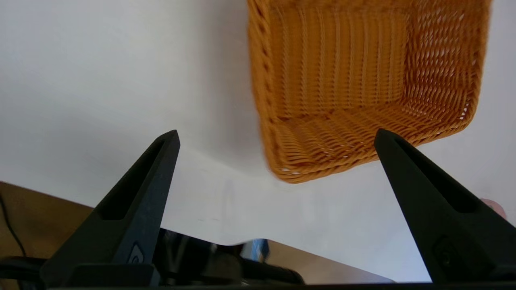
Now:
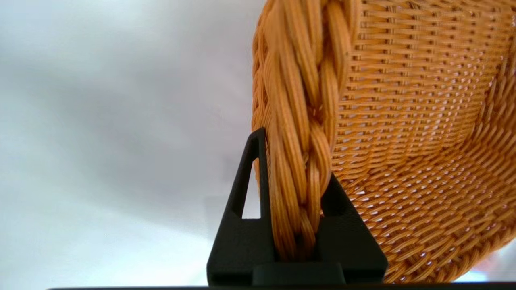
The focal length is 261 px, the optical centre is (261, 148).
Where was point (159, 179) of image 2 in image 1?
[218, 129]
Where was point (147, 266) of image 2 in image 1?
[208, 203]
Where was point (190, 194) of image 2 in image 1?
[239, 144]
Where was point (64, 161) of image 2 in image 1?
[160, 110]
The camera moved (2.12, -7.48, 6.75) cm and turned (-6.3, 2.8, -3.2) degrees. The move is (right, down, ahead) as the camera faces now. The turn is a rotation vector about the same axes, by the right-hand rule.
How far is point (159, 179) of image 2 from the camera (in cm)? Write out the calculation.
In image 1: (218, 129)
Lens distortion: small
With the camera's turn undone = (218, 129) rotated by (6.3, -2.8, 3.2) degrees = (206, 97)
Parallax in y = 97 - 179 = -82 px
Pixels from centre = 97 - 148 = -51 px
Depth = (focal length × move down - pixels from centre × move ahead) / parallax = (261 × (-7.48) - (-51) × 6.75) / (-82) = (-1952.28 - (-344.25)) / (-82) = -1608.03 / (-82) = 19.6 cm
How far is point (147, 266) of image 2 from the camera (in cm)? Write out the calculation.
In image 1: (208, 203)
Lens distortion: small
With the camera's turn undone = (208, 203) rotated by (6.3, -2.8, 3.2) degrees = (193, 171)
Parallax in y = 171 - 266 = -95 px
Pixels from centre = 171 - 148 = 23 px
Depth = (focal length × move down - pixels from centre × move ahead) / parallax = (261 × (-7.48) - 23 × 6.75) / (-95) = (-1952.28 - 155.25) / (-95) = -2107.53 / (-95) = 22.2 cm
